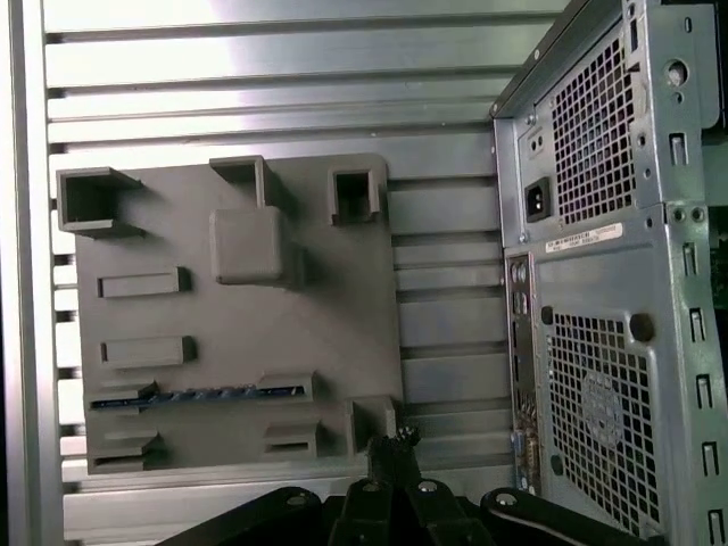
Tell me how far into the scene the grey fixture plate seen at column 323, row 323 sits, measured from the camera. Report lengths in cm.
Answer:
31.1
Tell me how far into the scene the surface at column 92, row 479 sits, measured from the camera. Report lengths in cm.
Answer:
31.0
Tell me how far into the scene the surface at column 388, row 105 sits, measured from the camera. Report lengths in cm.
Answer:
32.2
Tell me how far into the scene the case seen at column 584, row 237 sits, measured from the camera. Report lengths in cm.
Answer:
20.2
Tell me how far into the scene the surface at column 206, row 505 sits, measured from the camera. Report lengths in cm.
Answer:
30.9
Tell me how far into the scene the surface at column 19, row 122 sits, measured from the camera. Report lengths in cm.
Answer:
31.7
